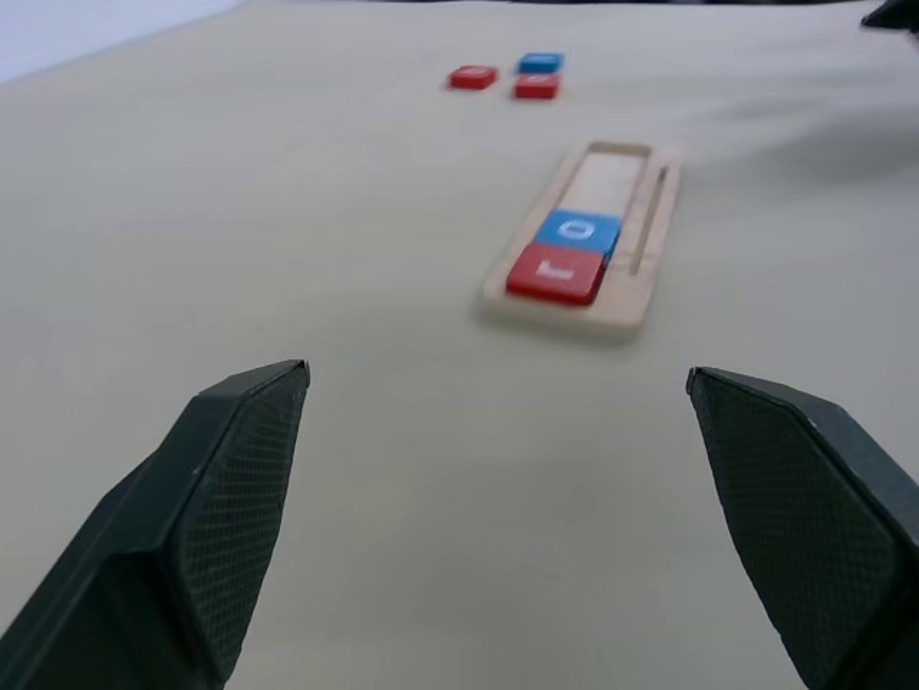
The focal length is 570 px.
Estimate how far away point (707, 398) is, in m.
0.096
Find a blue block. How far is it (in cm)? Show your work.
Pixel: (566, 229)
Opposite edges: (545, 221), (616, 239)
Span in the image = sqrt((616 - 545)**2 + (239 - 221)**2) = 73 px
Actual span ~ 2.9 cm
Distance from the camera = focal length * actual span / span in the image = 570 * 2.9 / 73 = 22.6 cm
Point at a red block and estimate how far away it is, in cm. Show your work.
Pixel: (556, 273)
Opposite edges: (513, 267), (601, 281)
Span in the image = sqrt((601 - 513)**2 + (281 - 267)**2) = 89 px
Actual span ~ 3.1 cm
Distance from the camera = focal length * actual span / span in the image = 570 * 3.1 / 89 = 19.9 cm
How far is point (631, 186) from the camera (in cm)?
26.1
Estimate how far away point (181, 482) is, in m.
0.061
